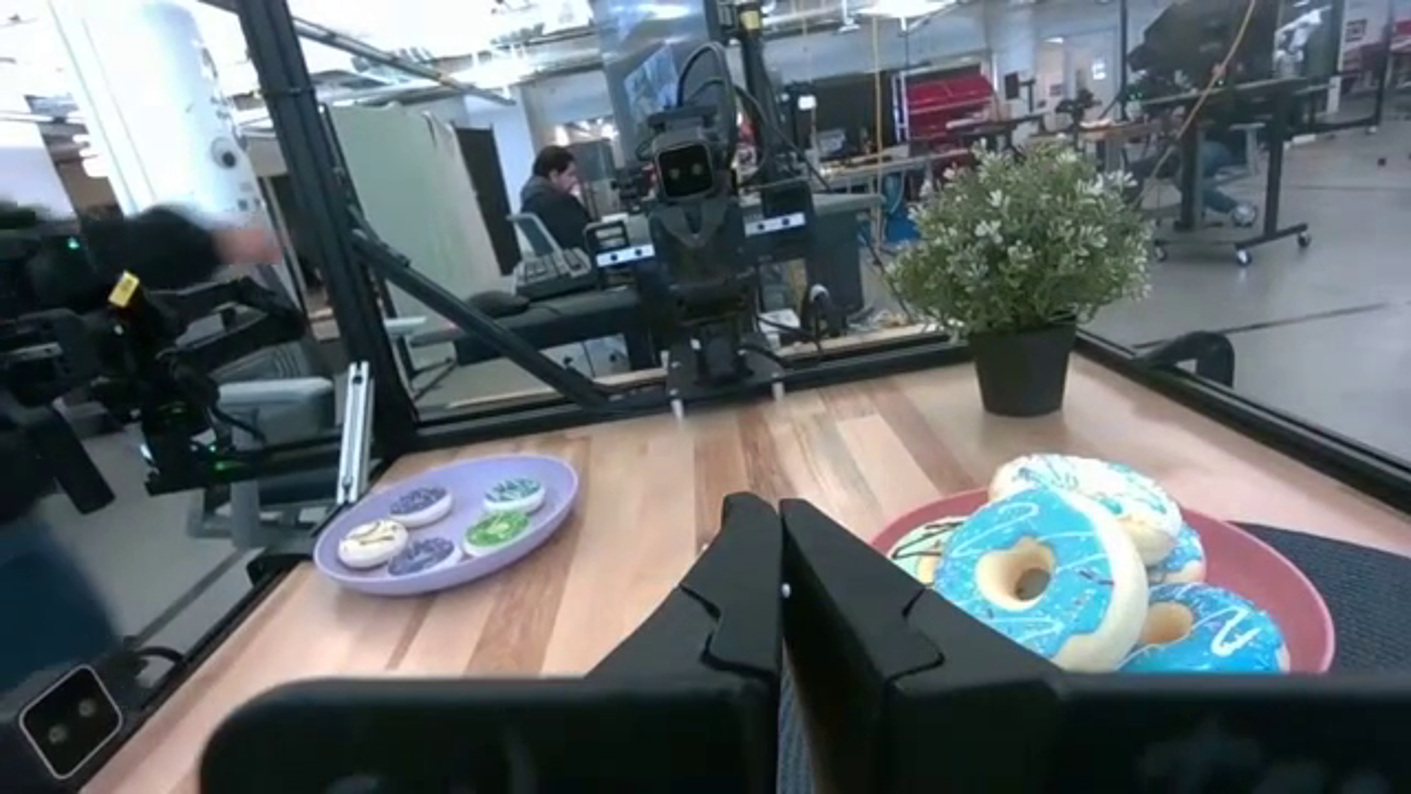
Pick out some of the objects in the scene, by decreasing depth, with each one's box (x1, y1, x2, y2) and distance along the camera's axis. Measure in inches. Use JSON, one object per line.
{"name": "purple plate", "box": [313, 454, 578, 596], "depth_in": 24.2}
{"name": "blue frosted donut", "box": [388, 485, 450, 516], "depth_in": 23.6}
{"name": "purple frosted cookie", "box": [388, 485, 452, 529], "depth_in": 23.1}
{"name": "white frosted donut", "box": [485, 476, 545, 514], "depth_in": 22.6}
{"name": "potted plant", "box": [888, 143, 1151, 417], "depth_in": 20.6}
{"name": "white frosted donut", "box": [337, 521, 408, 569], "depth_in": 20.5}
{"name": "green frosted cookie", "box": [465, 512, 529, 549], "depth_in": 20.4}
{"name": "purple frosted cookie", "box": [388, 538, 456, 576], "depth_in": 19.6}
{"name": "red plate", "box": [871, 490, 1336, 673], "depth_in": 13.3}
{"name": "blue frosted donut", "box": [1146, 525, 1206, 587], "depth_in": 12.4}
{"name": "white frosted donut", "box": [990, 454, 1184, 565], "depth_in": 11.8}
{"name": "blue frosted donut", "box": [935, 487, 1149, 673], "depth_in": 11.0}
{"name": "blue frosted donut", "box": [1120, 582, 1290, 673], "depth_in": 10.7}

